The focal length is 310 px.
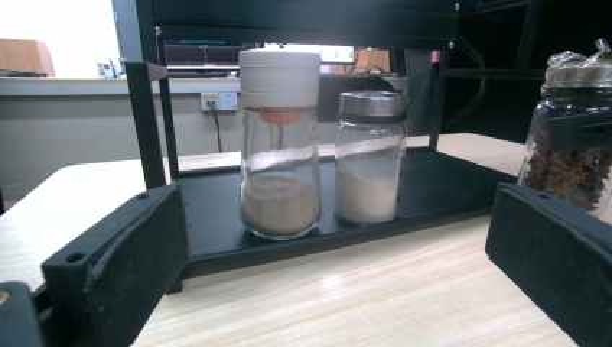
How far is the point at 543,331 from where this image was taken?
0.20m

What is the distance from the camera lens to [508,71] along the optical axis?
1.495ft

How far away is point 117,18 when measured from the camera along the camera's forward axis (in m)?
1.66

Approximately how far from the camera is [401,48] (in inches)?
19.44

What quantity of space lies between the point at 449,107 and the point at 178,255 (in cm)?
195.4

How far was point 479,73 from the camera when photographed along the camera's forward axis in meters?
0.51

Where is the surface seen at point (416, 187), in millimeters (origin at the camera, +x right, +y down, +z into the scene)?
(153, 17, 434)

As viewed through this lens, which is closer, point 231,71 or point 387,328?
point 387,328

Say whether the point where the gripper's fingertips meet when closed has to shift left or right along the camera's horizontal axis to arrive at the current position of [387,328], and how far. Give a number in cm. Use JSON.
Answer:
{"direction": "right", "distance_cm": 4.4}

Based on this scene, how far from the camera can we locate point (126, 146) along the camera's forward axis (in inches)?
65.55

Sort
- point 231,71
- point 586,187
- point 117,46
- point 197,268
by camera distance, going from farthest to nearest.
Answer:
point 231,71
point 117,46
point 586,187
point 197,268

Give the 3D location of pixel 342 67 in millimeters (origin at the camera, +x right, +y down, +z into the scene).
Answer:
(267, -783, 2287)

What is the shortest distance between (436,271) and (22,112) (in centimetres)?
192.7

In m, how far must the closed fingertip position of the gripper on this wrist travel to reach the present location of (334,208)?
0.25

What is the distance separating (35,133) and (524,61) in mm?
1948

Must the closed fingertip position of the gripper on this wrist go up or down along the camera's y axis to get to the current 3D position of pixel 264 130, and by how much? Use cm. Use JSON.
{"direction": "up", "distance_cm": 4.4}

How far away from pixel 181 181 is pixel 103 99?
1459 millimetres

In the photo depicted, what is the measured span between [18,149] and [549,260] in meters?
2.04

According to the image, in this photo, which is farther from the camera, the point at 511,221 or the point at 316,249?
the point at 316,249

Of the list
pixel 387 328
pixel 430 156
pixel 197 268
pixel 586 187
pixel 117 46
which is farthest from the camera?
pixel 117 46

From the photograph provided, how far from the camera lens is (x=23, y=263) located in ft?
0.92

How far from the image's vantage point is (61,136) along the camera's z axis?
61.10 inches

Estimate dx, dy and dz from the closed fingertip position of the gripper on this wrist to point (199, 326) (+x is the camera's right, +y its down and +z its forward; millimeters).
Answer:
(-80, 93, 95)

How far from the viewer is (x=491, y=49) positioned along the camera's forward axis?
74.09 inches

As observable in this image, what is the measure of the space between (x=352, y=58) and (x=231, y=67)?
2.866 ft

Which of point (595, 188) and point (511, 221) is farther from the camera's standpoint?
point (595, 188)

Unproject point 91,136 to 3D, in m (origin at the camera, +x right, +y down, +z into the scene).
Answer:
(-1.101, -0.195, 1.597)
